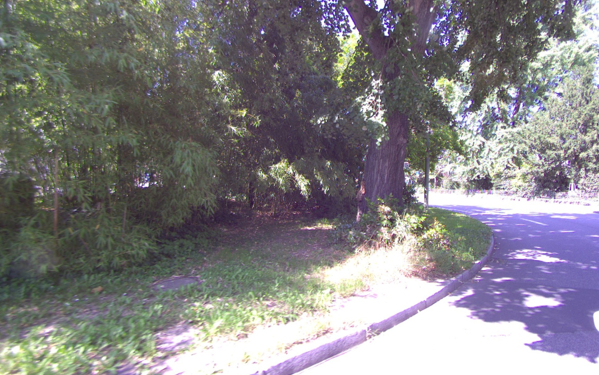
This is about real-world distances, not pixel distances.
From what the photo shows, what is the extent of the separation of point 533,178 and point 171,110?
35.9 m

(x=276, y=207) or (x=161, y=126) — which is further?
(x=276, y=207)

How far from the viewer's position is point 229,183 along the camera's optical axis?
8086 millimetres

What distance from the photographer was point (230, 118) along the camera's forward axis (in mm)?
8989

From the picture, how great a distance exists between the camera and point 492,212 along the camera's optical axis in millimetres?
17789

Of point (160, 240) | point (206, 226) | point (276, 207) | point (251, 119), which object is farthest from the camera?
point (276, 207)

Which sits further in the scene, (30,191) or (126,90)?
(126,90)

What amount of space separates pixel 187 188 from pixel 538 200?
3170 cm

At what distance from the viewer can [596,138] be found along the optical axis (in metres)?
24.9

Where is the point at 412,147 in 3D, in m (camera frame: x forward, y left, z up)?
(15.01, -5.40, 1.85)

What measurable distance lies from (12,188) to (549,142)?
110 ft

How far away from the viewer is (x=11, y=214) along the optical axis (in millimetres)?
3842

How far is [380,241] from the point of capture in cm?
590

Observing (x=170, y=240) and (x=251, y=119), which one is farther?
(x=251, y=119)

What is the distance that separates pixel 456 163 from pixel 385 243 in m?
43.7

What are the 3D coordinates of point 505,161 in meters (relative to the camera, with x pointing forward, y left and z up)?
(34.04, -22.44, 2.69)

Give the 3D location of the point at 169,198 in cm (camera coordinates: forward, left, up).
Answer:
(501, 206, -17)

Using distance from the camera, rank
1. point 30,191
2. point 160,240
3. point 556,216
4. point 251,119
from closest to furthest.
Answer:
point 30,191 < point 160,240 < point 251,119 < point 556,216

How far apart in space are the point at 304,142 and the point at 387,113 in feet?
17.8

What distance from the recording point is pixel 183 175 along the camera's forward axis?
5001mm

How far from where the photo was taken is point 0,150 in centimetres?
311

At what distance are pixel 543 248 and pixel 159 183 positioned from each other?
29.3 ft

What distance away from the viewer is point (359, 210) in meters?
7.01
